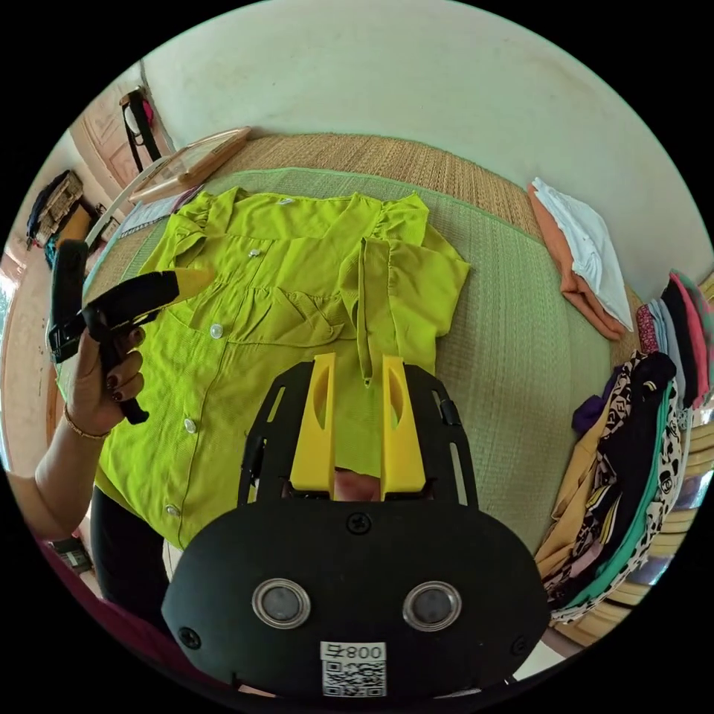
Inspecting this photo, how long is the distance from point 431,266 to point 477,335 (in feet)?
0.362

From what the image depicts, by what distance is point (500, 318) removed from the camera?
257mm

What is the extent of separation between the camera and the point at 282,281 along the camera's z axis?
9.67 inches

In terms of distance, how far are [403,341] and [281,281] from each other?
172mm

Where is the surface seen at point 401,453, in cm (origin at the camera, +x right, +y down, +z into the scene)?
(1.5, 3.1, 6.9)

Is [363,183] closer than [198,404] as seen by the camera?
No

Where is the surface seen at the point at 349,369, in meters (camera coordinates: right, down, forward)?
(-0.011, 0.006, 0.227)

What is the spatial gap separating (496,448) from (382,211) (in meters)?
0.371

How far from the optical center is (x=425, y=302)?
9.48 inches

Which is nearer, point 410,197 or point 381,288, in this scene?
point 381,288

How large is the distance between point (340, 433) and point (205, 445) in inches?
6.60

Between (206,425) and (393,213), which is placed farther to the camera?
(393,213)

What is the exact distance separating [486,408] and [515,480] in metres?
0.115

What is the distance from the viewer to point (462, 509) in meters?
0.047

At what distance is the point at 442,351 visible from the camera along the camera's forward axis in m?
0.242

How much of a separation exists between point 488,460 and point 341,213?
1.344 feet

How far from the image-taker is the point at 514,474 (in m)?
0.207

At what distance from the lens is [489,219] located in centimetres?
30.6

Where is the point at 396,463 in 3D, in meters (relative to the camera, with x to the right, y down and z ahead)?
(0.012, 0.034, 0.066)

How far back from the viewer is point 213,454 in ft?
0.646

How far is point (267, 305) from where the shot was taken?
0.239 m
